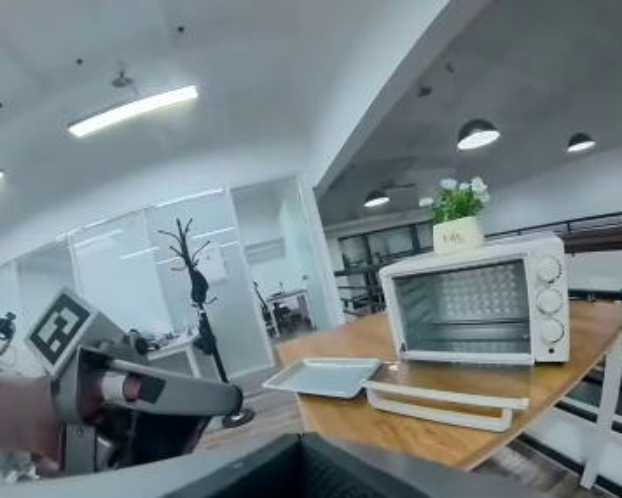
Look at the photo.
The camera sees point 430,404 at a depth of 42.9 centimeters.
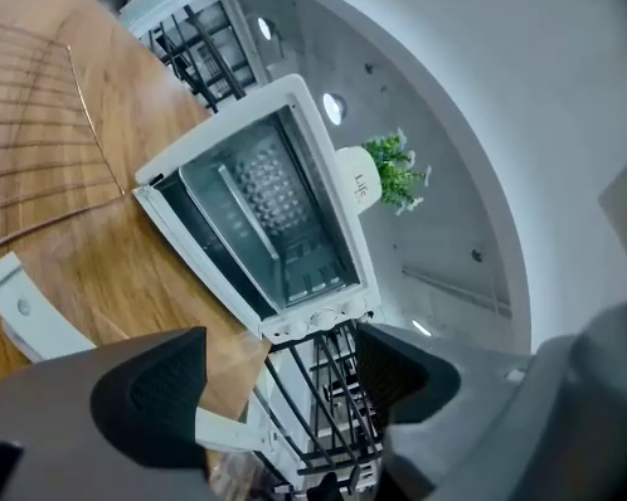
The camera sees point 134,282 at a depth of 16.0 centimeters.
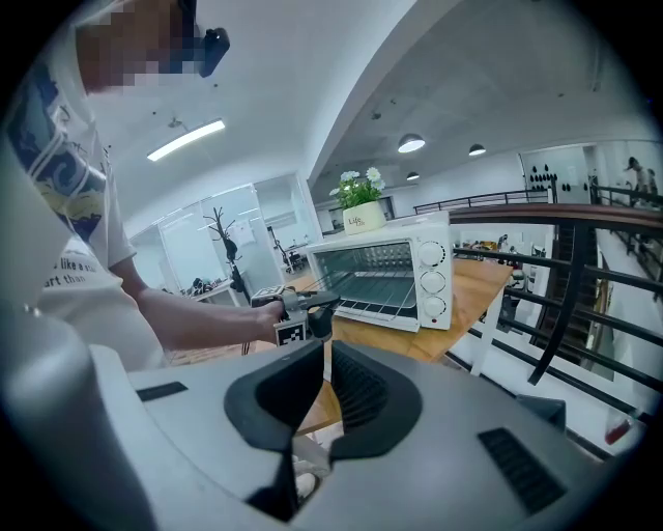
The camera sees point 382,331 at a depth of 41.9 centimeters.
